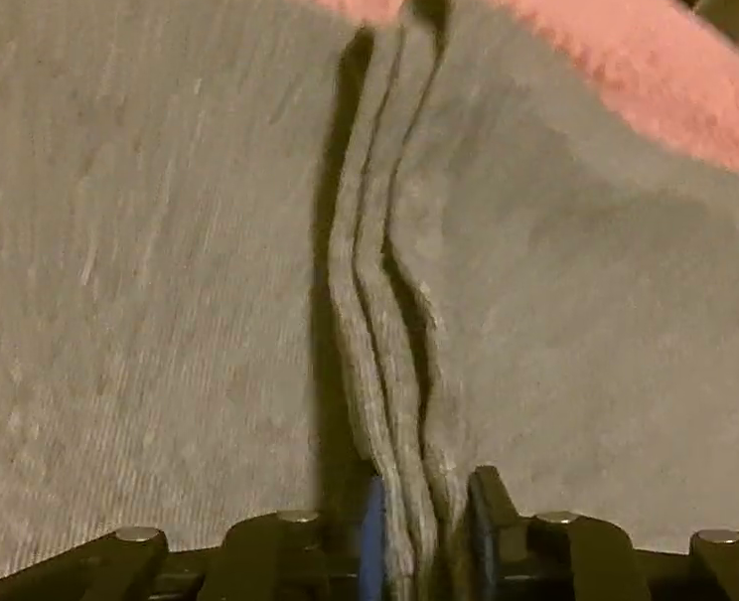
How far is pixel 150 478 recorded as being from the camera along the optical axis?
0.14m

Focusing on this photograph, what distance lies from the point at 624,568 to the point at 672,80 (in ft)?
1.27

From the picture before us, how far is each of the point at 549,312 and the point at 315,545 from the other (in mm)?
120

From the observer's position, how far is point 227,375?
16.3 cm

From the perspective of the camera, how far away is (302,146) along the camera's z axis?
20.4 centimetres

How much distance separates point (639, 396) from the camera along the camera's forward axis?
7.92 inches

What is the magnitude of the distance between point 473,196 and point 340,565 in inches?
5.05

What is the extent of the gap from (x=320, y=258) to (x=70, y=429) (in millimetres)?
77

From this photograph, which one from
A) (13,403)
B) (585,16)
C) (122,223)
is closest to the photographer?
(13,403)

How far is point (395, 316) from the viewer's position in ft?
0.57

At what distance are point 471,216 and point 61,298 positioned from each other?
0.11m

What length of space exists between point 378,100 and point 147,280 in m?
0.08

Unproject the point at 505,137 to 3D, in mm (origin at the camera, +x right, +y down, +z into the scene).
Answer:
(40, -49, 215)

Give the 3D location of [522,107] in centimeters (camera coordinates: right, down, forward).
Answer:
(4.7, -6.0, 22.0)

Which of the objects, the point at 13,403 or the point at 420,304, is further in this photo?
the point at 420,304

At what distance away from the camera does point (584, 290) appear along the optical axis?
0.698ft

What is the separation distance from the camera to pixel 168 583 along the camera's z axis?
0.286 feet

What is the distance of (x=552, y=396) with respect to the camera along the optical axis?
18.8cm

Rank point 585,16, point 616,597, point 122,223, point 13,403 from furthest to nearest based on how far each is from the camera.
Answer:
point 585,16, point 122,223, point 13,403, point 616,597

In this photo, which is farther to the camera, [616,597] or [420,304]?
[420,304]

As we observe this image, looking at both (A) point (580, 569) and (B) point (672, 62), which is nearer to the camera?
(A) point (580, 569)

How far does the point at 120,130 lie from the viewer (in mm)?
183

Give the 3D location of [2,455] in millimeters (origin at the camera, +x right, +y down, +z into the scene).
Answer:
(-72, 29, 129)
